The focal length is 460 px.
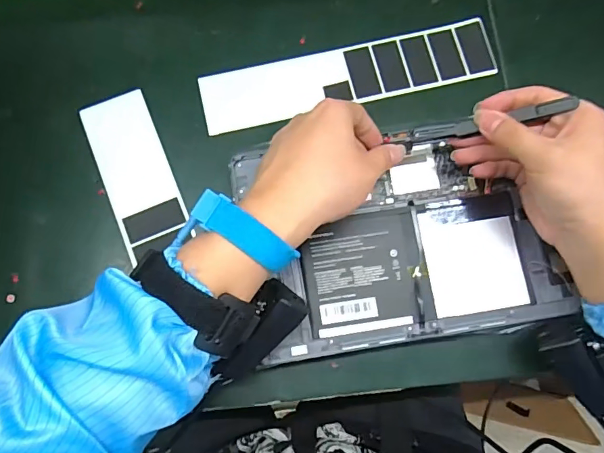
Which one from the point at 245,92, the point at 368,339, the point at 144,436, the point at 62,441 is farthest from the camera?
the point at 245,92

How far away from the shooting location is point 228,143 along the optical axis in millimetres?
412

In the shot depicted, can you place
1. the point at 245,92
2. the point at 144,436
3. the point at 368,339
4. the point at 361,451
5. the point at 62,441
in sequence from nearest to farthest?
the point at 62,441 < the point at 144,436 < the point at 368,339 < the point at 245,92 < the point at 361,451

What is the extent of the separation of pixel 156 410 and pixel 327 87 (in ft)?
0.978

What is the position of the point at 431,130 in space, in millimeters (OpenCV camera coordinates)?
(106, -79, 378)

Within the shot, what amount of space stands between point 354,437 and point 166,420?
0.911ft

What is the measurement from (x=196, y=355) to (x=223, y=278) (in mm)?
47

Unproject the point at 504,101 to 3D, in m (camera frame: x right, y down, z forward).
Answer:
(0.147, -0.090, 0.333)

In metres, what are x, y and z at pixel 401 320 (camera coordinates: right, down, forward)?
(0.076, 0.072, 0.352)

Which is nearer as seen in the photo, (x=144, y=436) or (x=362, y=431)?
(x=144, y=436)

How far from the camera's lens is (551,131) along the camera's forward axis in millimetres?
328

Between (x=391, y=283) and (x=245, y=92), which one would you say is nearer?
(x=391, y=283)

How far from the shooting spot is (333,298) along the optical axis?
35.7cm

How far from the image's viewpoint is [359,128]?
0.351 metres

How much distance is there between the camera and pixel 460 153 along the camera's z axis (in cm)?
34.9

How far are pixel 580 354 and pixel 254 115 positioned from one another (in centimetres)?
31.9

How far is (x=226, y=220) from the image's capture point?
0.896 feet

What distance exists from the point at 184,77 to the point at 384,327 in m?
0.281

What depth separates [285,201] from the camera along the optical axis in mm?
275

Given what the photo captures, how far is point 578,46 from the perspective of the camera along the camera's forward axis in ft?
1.404

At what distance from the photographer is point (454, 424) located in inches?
19.89

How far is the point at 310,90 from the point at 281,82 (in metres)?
0.028

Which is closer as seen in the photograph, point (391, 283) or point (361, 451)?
point (391, 283)
